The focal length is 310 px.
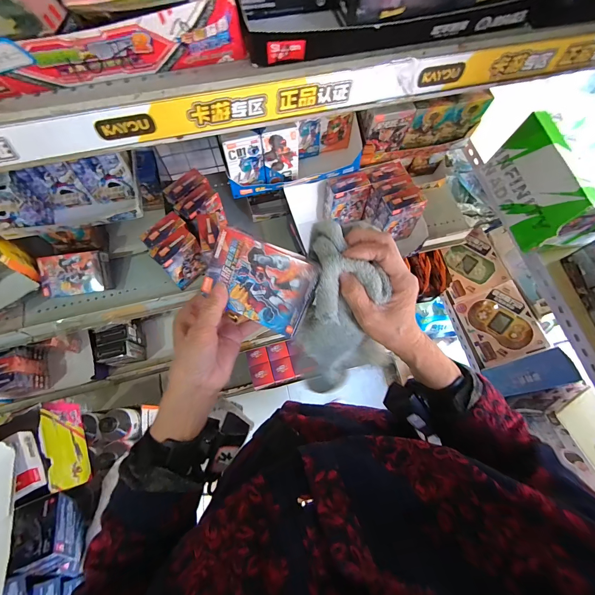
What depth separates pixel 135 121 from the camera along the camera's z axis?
258 mm

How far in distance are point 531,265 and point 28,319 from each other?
36.47 inches

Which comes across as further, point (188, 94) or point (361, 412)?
point (361, 412)

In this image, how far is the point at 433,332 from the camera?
1224mm

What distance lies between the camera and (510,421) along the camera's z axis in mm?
326

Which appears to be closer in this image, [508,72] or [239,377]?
[508,72]

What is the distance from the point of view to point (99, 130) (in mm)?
256

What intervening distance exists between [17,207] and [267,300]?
0.43 m

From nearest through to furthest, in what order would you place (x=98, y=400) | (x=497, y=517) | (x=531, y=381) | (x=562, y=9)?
(x=497, y=517)
(x=562, y=9)
(x=531, y=381)
(x=98, y=400)

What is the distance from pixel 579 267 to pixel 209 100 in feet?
2.10

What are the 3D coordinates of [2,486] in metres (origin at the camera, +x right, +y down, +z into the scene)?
(-0.440, 0.282, 0.468)

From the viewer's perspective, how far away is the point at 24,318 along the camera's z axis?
1.910ft

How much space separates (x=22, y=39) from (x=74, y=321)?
1.631 ft

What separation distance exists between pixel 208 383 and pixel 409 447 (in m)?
0.18

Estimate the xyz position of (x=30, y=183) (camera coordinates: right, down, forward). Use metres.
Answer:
(-0.402, -0.171, 0.472)

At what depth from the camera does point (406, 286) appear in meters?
0.28

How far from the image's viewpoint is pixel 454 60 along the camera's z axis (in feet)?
0.94

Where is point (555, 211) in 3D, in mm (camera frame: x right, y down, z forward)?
(399, -134, 485)

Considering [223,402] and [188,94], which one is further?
[223,402]

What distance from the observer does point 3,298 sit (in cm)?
61.1

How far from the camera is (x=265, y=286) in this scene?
0.30m

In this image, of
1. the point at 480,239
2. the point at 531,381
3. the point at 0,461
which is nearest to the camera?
the point at 0,461

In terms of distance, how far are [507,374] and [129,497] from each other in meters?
0.77
